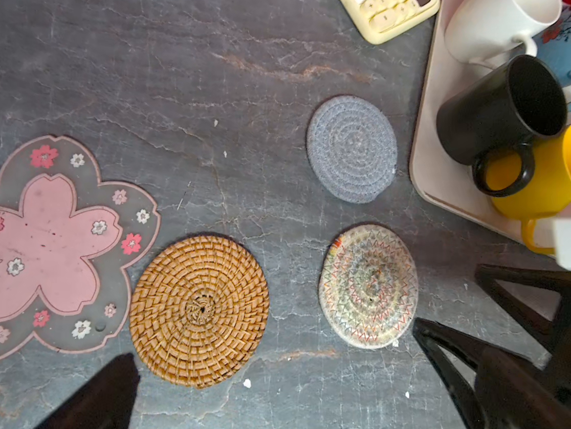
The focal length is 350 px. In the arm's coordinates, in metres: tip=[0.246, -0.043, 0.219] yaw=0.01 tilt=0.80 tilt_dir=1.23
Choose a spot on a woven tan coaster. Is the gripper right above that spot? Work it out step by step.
Woven tan coaster: pixel (199, 309)
Going straight down, the gripper lands at: (219, 311)
Error right in the picture ≈ -0.015 m
Error up in the picture ≈ 0.001 m
Picture right, in the arm's axes = (cos(yaw), sin(yaw)) = (cos(0.01), sin(0.01)) = (1.000, 0.010)
Picture up, in the arm's axes = (-sin(yaw), cos(yaw)) = (-0.010, 1.000)
Move = error right · picture right + error up · picture up = -0.015 · (1.000, 0.010) + 0.001 · (-0.010, 1.000) = (-0.015, 0.001) m
Goal = tip + move = (0.246, -0.043) + (-0.015, 0.001) = (0.231, -0.042) m
Length of the move = √((-0.015)² + 0.001²) = 0.015 m
Lined up (within 0.02 m)? 0.015 < 0.02, so yes
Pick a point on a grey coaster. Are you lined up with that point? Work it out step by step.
Grey coaster: pixel (349, 132)
Going straight down, the gripper lands at: (219, 311)
Error right in the picture ≈ 0.125 m
Error up in the picture ≈ 0.161 m
Picture right, in the arm's axes = (cos(yaw), sin(yaw)) = (cos(0.01), sin(0.01)) = (1.000, 0.010)
Picture up, in the arm's axes = (-sin(yaw), cos(yaw)) = (-0.010, 1.000)
Move = error right · picture right + error up · picture up = 0.125 · (1.000, 0.010) + 0.161 · (-0.010, 1.000) = (0.123, 0.162) m
Goal = tip + move = (0.246, -0.043) + (0.123, 0.162) = (0.369, 0.119) m
Length of the move = √(0.123² + 0.162²) = 0.203 m
Lined up (within 0.02 m)? 0.203 ≥ 0.02, so no
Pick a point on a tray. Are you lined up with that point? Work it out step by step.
Tray: pixel (441, 179)
Going straight down, the gripper lands at: (219, 311)
Error right in the picture ≈ 0.240 m
Error up in the picture ≈ 0.124 m
Picture right, in the arm's axes = (cos(yaw), sin(yaw)) = (cos(0.01), sin(0.01)) = (1.000, 0.010)
Picture up, in the arm's axes = (-sin(yaw), cos(yaw)) = (-0.010, 1.000)
Move = error right · picture right + error up · picture up = 0.240 · (1.000, 0.010) + 0.124 · (-0.010, 1.000) = (0.239, 0.126) m
Goal = tip + move = (0.246, -0.043) + (0.239, 0.126) = (0.485, 0.083) m
Length of the move = √(0.239² + 0.126²) = 0.270 m
Lined up (within 0.02 m)? 0.270 ≥ 0.02, so no
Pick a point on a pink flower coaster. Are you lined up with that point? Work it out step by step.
Pink flower coaster: pixel (32, 241)
Going straight down, the gripper lands at: (219, 311)
Error right in the picture ≈ -0.138 m
Error up in the picture ≈ 0.049 m
Picture right, in the arm's axes = (cos(yaw), sin(yaw)) = (cos(0.01), sin(0.01)) = (1.000, 0.010)
Picture up, in the arm's axes = (-sin(yaw), cos(yaw)) = (-0.010, 1.000)
Move = error right · picture right + error up · picture up = -0.138 · (1.000, 0.010) + 0.049 · (-0.010, 1.000) = (-0.138, 0.048) m
Goal = tip + move = (0.246, -0.043) + (-0.138, 0.048) = (0.108, 0.005) m
Length of the move = √((-0.138)² + 0.048²) = 0.146 m
Lined up (within 0.02 m)? 0.146 ≥ 0.02, so no
